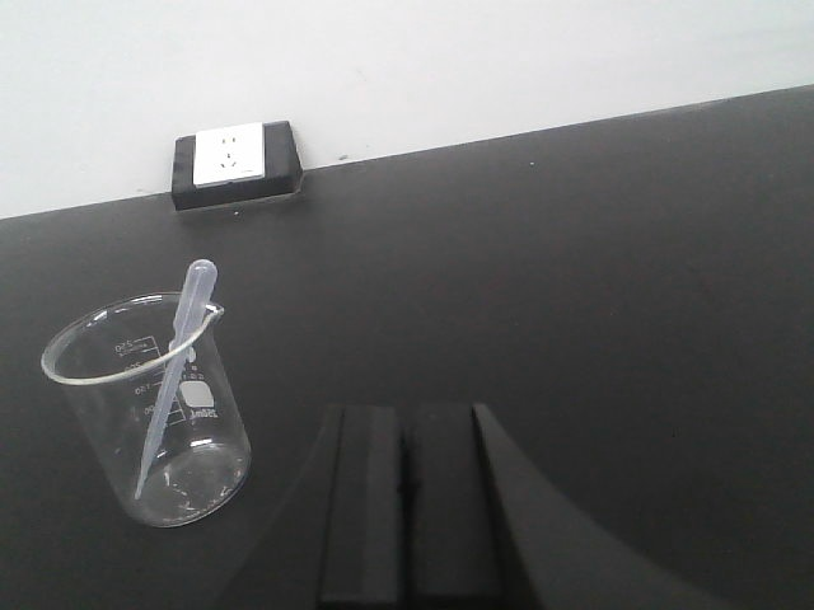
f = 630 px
Prompt: What advance is still needed to bring the fingertips level with the thin translucent plastic pipette at column 172, row 367 (centimeters)?
Response: 15.2 centimeters

Prompt: Give the lateral move that would center the gripper on the thin translucent plastic pipette at column 172, row 367. [centimeters]
Response: 10.4 centimeters left

